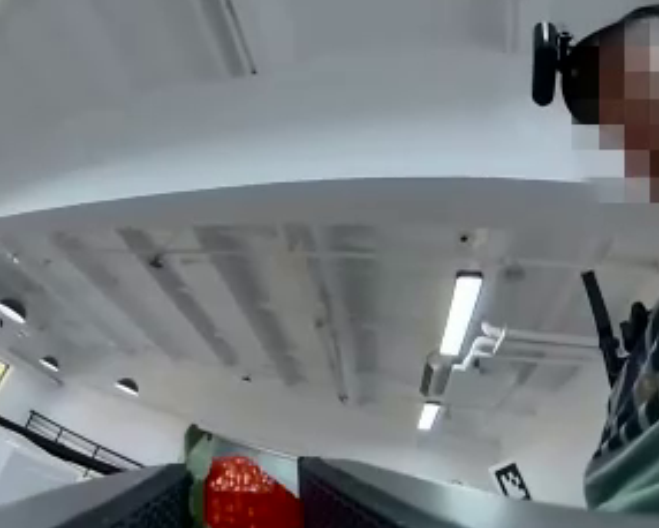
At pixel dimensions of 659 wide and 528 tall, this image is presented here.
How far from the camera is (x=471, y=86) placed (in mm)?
1529

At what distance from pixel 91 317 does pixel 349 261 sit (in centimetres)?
603.6

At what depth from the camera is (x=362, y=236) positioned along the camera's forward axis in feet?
10.576

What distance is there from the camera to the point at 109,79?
2443mm

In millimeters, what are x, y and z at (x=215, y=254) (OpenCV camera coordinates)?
(-1329, -118, 3946)

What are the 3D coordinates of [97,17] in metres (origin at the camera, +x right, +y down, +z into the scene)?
(-1.662, -1.997, 2.014)

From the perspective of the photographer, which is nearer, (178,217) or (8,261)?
(178,217)

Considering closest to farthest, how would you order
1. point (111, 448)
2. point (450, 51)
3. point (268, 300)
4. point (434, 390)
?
point (450, 51), point (434, 390), point (268, 300), point (111, 448)

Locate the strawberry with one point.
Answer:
(247, 506)

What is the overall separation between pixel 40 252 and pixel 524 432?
27.913 ft

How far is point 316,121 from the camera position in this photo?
154.6 centimetres

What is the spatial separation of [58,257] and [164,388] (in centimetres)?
391.3

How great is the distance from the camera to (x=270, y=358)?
5.787 m

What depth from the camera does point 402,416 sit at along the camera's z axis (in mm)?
6265

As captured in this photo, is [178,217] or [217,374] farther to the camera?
[217,374]

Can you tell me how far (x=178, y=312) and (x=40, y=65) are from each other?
169.49 inches

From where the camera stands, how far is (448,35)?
1.877m

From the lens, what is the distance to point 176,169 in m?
1.508
